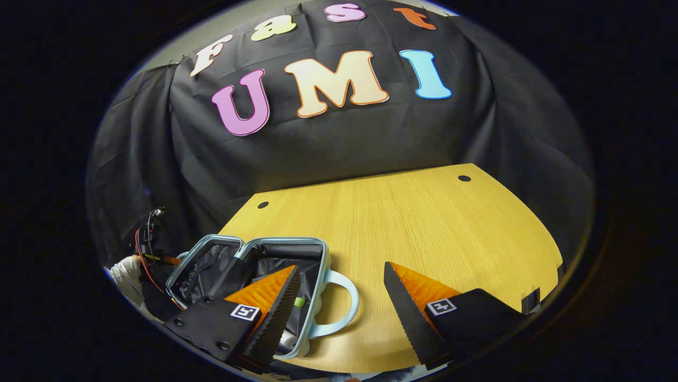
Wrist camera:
[request] If I'm looking through this camera, how far away is point (424, 220)? Roughly is fine.
[reply] 44 cm
[request] Tell me the distance between point (319, 221) and point (298, 242). Roughly is fine.
[reply] 17 cm
[request] how far between point (262, 107) and point (462, 121)
Roughly is fine.
[reply] 89 cm
[request] Point (298, 242) or point (262, 107), farther from camera?
[reply] Point (262, 107)
